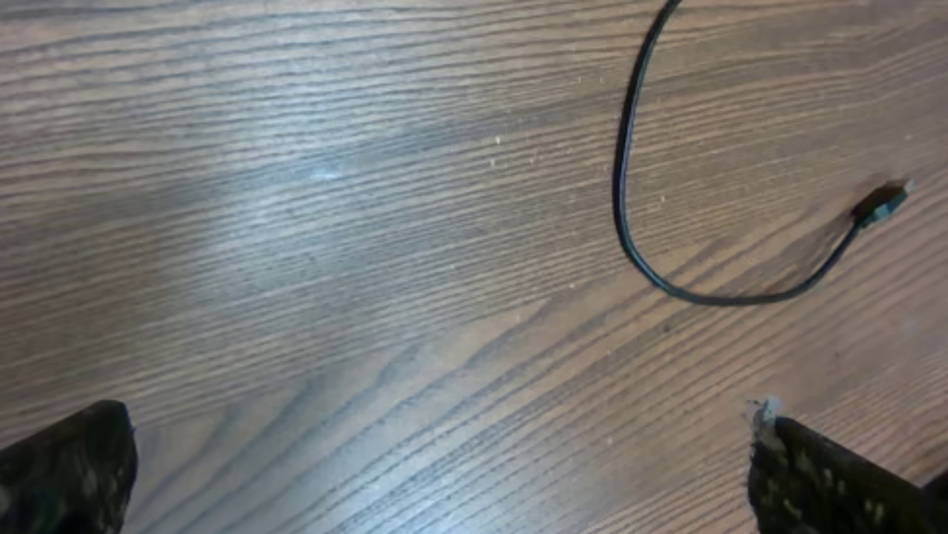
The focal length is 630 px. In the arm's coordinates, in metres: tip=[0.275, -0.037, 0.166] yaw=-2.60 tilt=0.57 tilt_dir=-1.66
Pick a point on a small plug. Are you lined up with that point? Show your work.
Small plug: at (875, 208)
Spot straight below the gripper: (297, 296)
Gap right in the picture ≈ 0.339 m
Gap up in the picture ≈ 0.041 m
Picture right, in the arm's axes = (cos(yaw), sin(yaw)) = (cos(-2.60), sin(-2.60)) = (-0.857, -0.516)
Picture up, in the arm's axes = (-sin(yaw), cos(yaw)) = (0.516, -0.857)
Move = gap right × picture right + gap up × picture up = 0.339 × (-0.857, -0.516) + 0.041 × (0.516, -0.857) = (-0.269, -0.210) m
New position = tip + move = (0.275, -0.037) + (-0.269, -0.210) = (0.006, -0.247) m
Length of the move = √((-0.269)² + (-0.210)²) = 0.341 m
Lined up (within 0.02 m)? 0.341 ≥ 0.02, so no
